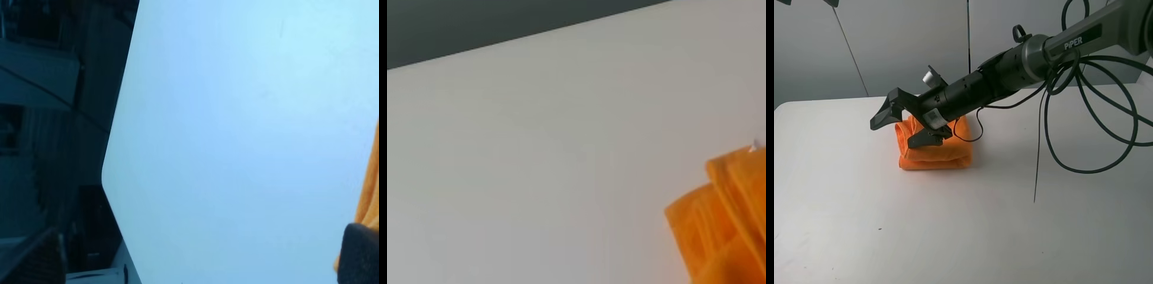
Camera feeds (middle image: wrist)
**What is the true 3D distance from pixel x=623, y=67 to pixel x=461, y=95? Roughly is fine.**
Around 115mm.

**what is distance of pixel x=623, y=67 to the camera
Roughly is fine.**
Roughly 501mm from the viewpoint.

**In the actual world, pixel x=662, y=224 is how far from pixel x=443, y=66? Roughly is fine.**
Somewhere around 190mm.

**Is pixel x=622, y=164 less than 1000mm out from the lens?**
yes

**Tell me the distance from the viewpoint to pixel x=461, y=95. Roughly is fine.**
The depth is 501mm.

